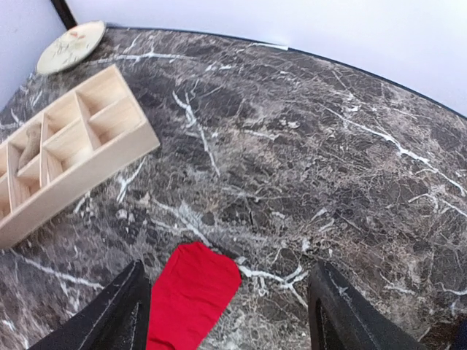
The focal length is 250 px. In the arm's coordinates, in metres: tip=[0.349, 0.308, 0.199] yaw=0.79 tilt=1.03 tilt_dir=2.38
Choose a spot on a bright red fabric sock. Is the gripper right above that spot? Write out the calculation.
Bright red fabric sock: at (198, 282)
Going straight down, the gripper lands at: (236, 276)
Gap right in the picture ≈ -0.039 m
Gap up in the picture ≈ -0.008 m
Picture right, in the arm's axes = (cos(yaw), sin(yaw)) = (cos(0.79), sin(0.79)) = (0.704, 0.710)
Picture up, in the arm's axes = (-sin(yaw), cos(yaw)) = (-0.710, 0.704)
Move = gap right × picture right + gap up × picture up = -0.039 × (0.704, 0.710) + (-0.008) × (-0.710, 0.704) = (-0.022, -0.033) m
Target = tip + move = (0.349, 0.308) + (-0.022, -0.033) = (0.327, 0.275) m
Distance to move = √((-0.022)² + (-0.033)²) = 0.040 m
Lined up (within 0.02 m)? 0.040 ≥ 0.02, so no
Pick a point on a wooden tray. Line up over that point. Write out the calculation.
Wooden tray: at (78, 119)
Going straight down, the gripper lands at: (236, 276)
Gap right in the picture ≈ -0.218 m
Gap up in the picture ≈ 0.189 m
Picture right, in the arm's axes = (cos(yaw), sin(yaw)) = (cos(0.79), sin(0.79)) = (0.704, 0.710)
Picture up, in the arm's axes = (-sin(yaw), cos(yaw)) = (-0.710, 0.704)
Move = gap right × picture right + gap up × picture up = -0.218 × (0.704, 0.710) + 0.189 × (-0.710, 0.704) = (-0.288, -0.022) m
Target = tip + move = (0.349, 0.308) + (-0.288, -0.022) = (0.061, 0.286) m
Distance to move = √((-0.288)² + (-0.022)²) = 0.289 m
Already lined up (within 0.02 m)? 0.289 ≥ 0.02, so no
